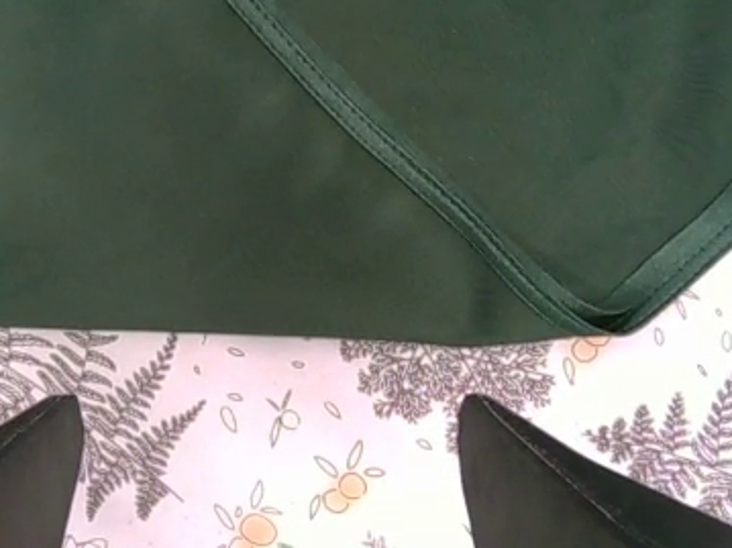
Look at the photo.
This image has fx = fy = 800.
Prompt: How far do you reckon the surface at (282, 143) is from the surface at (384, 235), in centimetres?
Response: Roughly 4.5 centimetres.

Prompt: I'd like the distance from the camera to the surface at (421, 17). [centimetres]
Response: Estimated at 25.9 centimetres.

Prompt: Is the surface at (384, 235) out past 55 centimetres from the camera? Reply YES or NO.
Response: NO

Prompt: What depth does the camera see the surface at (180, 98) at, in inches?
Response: It's about 10.1 inches away.

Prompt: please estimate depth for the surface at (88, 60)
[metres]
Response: Its depth is about 0.254 metres.

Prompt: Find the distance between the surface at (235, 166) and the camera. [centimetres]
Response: It's about 26.1 centimetres away.

